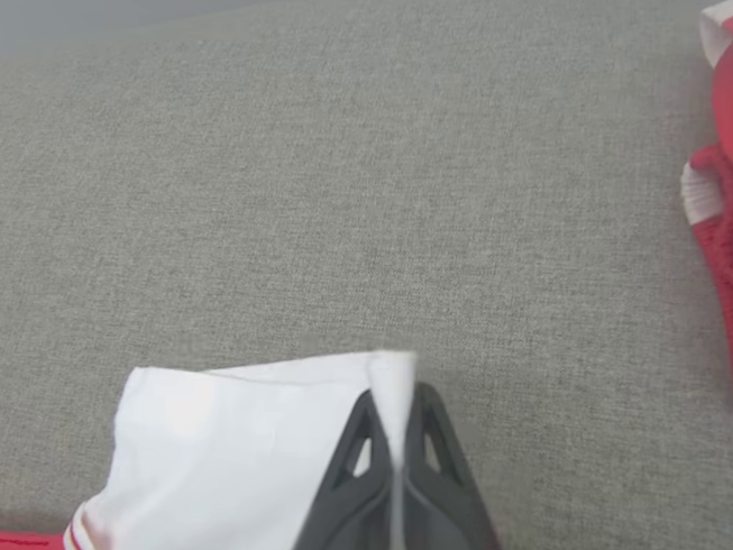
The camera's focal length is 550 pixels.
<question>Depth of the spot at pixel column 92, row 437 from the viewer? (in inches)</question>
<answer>9 in</answer>
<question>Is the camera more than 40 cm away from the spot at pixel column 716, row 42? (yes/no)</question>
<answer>no</answer>
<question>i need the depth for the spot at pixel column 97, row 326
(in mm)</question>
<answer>246 mm</answer>
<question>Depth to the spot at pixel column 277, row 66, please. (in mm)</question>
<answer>280 mm</answer>
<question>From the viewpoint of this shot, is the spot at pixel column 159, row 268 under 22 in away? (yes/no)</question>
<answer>yes</answer>
